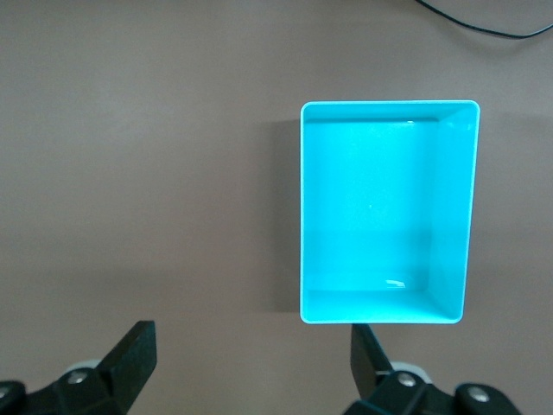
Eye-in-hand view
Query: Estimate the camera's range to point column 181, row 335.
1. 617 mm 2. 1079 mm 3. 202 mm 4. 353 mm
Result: 1. 617 mm
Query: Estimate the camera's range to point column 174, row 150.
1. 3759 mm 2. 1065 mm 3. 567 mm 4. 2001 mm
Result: 3. 567 mm
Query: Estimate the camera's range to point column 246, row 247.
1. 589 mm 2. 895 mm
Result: 1. 589 mm
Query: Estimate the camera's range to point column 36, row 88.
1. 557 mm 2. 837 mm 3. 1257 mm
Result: 1. 557 mm
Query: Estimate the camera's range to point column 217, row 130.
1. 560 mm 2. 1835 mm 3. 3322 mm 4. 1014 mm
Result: 1. 560 mm
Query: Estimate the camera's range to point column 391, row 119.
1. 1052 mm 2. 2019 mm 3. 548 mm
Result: 3. 548 mm
